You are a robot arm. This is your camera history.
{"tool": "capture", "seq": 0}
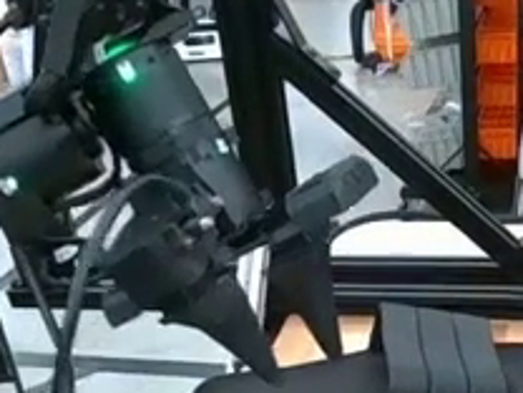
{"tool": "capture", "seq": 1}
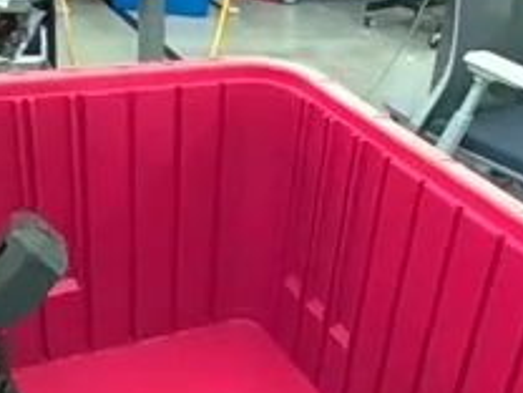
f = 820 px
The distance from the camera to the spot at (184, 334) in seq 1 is fifty-nine centimetres.
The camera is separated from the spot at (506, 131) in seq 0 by two hundred forty-five centimetres.
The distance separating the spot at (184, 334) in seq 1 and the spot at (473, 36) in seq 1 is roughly one hundred ninety-three centimetres.
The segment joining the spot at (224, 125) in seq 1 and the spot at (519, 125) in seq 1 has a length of one hundred ninety-two centimetres.
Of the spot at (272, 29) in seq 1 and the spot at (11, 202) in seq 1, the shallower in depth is the spot at (11, 202) in seq 1.
